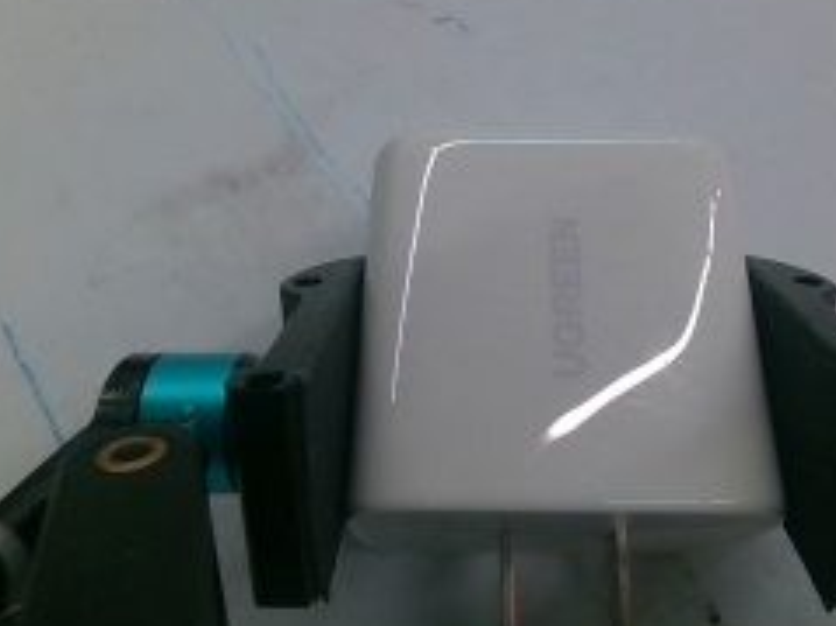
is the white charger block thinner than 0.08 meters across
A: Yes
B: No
A
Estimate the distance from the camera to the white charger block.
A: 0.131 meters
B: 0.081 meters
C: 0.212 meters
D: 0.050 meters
B
